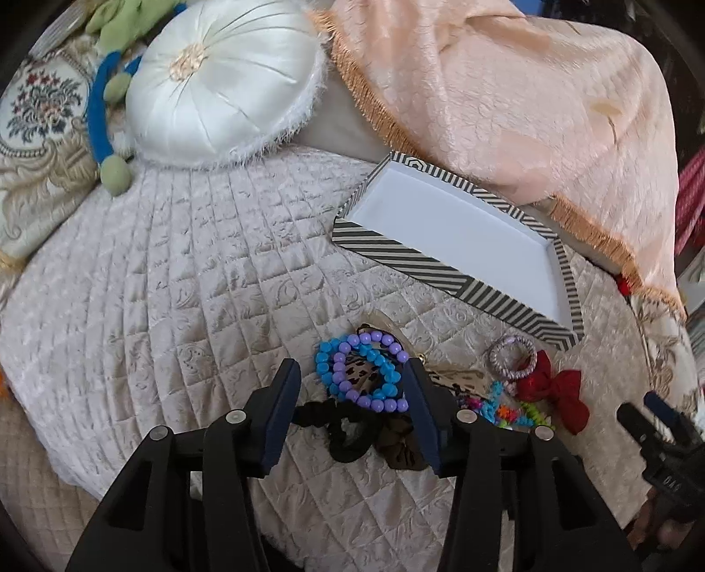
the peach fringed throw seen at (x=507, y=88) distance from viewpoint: 0.306 meters
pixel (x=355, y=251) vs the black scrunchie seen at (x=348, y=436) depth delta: 0.118 meters
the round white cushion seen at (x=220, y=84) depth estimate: 0.265 meters
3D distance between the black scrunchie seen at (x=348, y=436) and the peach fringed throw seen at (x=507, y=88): 0.546 meters
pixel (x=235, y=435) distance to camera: 0.067 meters
